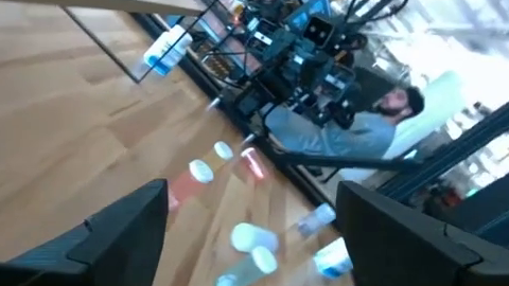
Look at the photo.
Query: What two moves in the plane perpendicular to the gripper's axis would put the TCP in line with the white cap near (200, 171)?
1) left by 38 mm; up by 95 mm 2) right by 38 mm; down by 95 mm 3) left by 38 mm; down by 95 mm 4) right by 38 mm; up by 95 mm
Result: 3
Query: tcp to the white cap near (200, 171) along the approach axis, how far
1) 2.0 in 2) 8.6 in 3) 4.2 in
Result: 2
